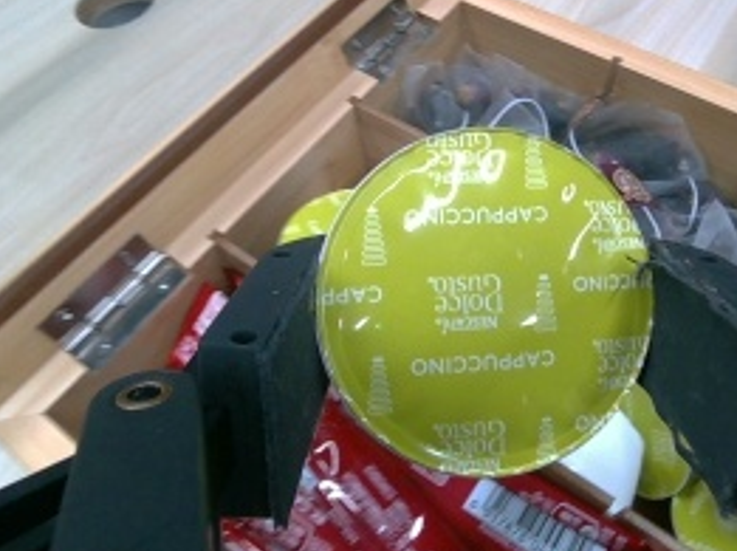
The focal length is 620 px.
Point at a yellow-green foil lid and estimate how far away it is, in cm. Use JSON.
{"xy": [487, 281], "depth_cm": 8.2}
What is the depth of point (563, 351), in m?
0.084
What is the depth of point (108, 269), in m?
0.184
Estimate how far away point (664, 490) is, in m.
0.186
